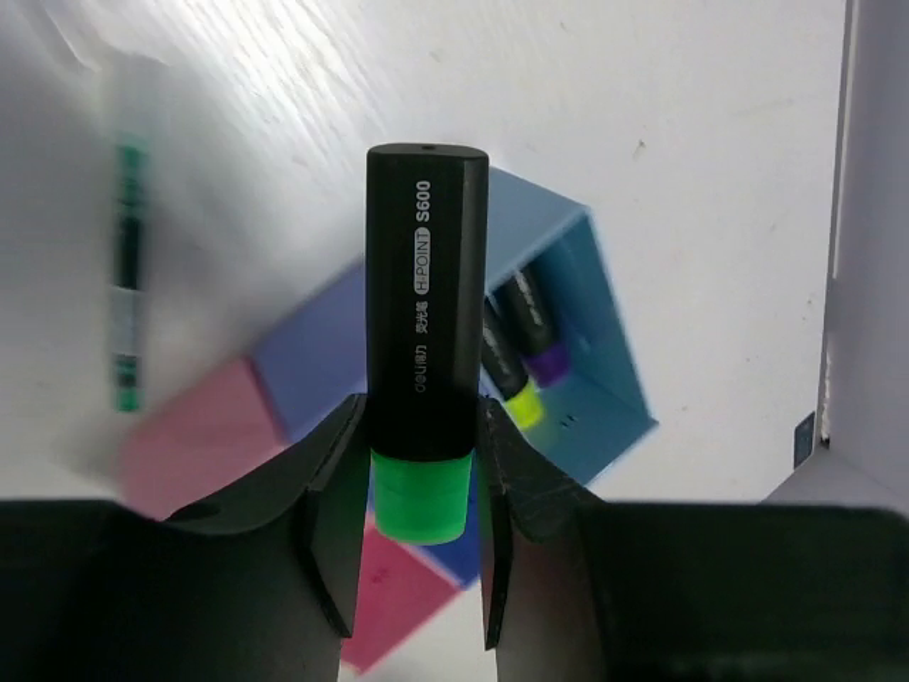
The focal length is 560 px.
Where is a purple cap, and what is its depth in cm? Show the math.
Pixel: (550, 365)
Edge pixels: (531, 374), (568, 357)
Size in pixels = √((568 - 531)² + (374 - 357)²) = 41 px
Actual size ≈ 2.5 cm
Distance from the camera = focal length × actual size / size in pixels = 560 × 2.5 / 41 = 34.1 cm
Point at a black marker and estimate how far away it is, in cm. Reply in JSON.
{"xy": [428, 191], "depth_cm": 10.6}
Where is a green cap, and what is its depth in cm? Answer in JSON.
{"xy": [421, 496], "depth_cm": 14.1}
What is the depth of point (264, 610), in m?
0.06
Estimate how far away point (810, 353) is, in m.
0.56
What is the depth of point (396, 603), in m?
0.32
